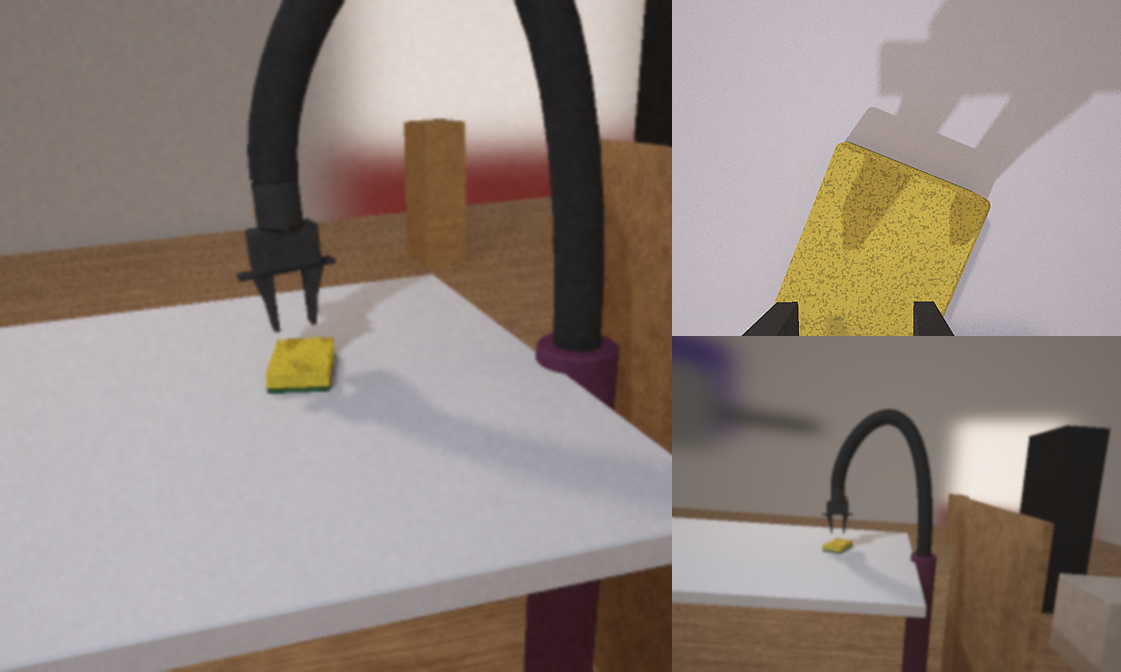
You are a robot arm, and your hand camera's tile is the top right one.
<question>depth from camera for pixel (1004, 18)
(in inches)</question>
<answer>6.3</answer>
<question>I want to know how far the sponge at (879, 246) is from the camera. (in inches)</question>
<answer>5.5</answer>
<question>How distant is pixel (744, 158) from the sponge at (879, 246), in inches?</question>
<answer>3.0</answer>
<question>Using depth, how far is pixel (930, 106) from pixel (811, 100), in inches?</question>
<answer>2.2</answer>
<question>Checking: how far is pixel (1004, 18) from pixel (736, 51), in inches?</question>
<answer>5.0</answer>
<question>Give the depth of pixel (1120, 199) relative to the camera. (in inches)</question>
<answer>6.8</answer>
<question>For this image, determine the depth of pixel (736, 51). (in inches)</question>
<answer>6.0</answer>
